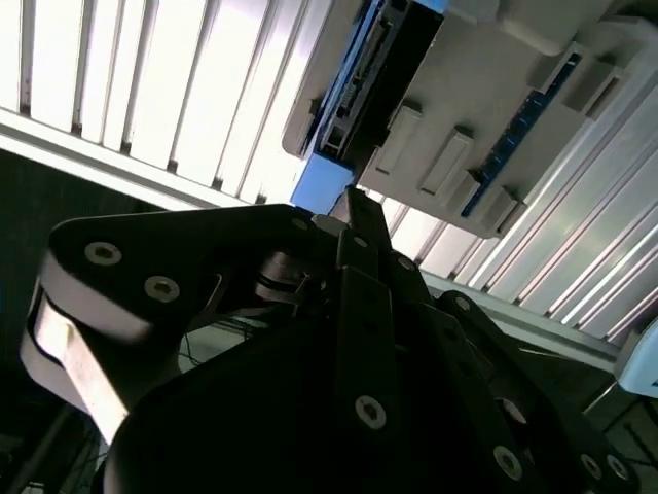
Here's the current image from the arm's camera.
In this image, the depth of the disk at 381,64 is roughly 6.2 inches.
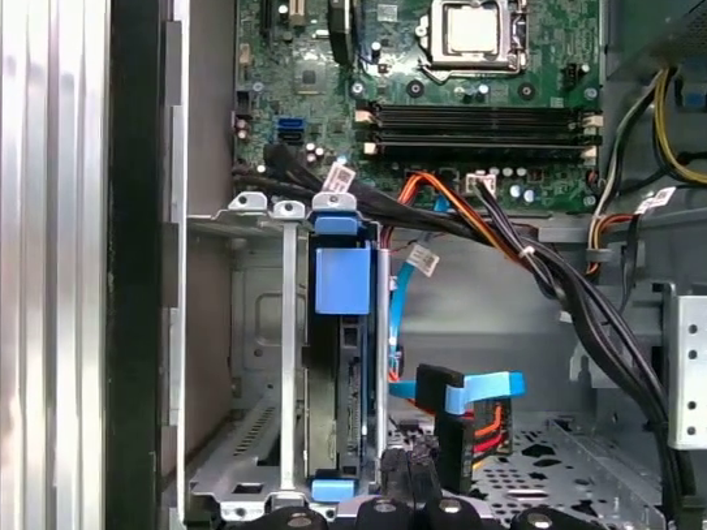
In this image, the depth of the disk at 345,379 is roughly 8.3 inches.
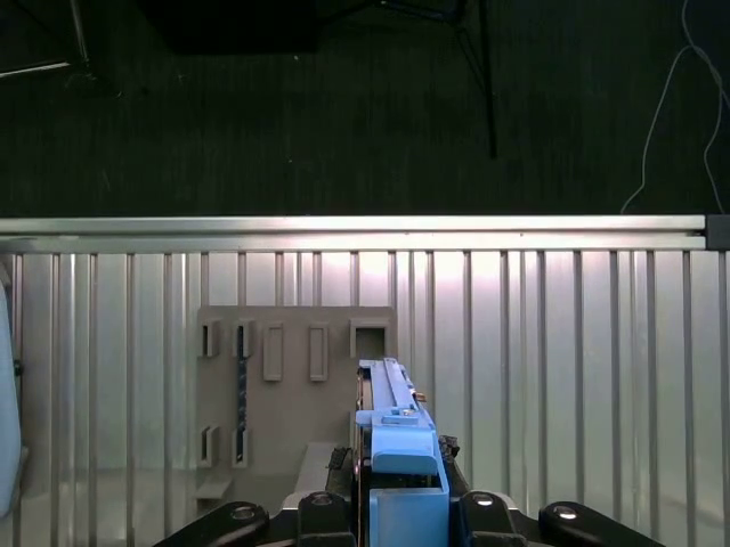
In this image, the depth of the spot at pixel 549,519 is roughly 4.1 inches.
